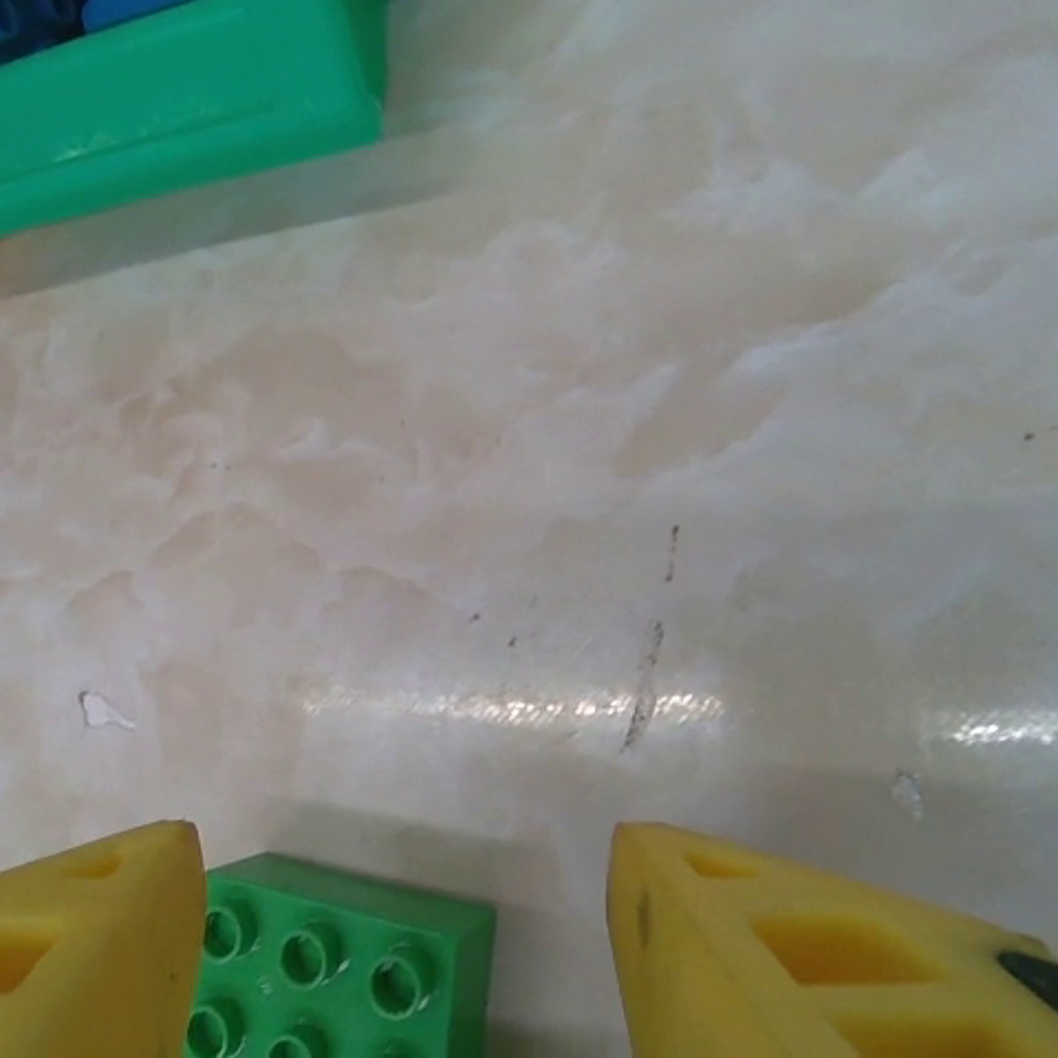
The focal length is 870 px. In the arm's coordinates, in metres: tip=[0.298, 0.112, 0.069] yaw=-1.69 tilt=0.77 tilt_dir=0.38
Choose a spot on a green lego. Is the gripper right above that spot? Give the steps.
Green lego: pixel (336, 970)
Spot straight below the gripper: (555, 811)
Offset right in the image ≈ -0.031 m
Offset up in the image ≈ -0.023 m
Image right, in the arm's axes = (cos(yaw), sin(yaw)) = (cos(-1.69), sin(-1.69)) = (-0.119, -0.993)
Image up, in the arm's axes = (-sin(yaw), cos(yaw)) = (0.993, -0.119)
Move = offset right · image right + offset up · image up = -0.031 · (-0.119, -0.993) + (-0.023) · (0.993, -0.119) = (-0.019, 0.034) m
Goal = tip + move = (0.298, 0.112) + (-0.019, 0.034) = (0.279, 0.146) m
Length of the move = √((-0.019)² + 0.034²) = 0.039 m
Lined up (within 0.02 m)? 0.039 ≥ 0.02, so no
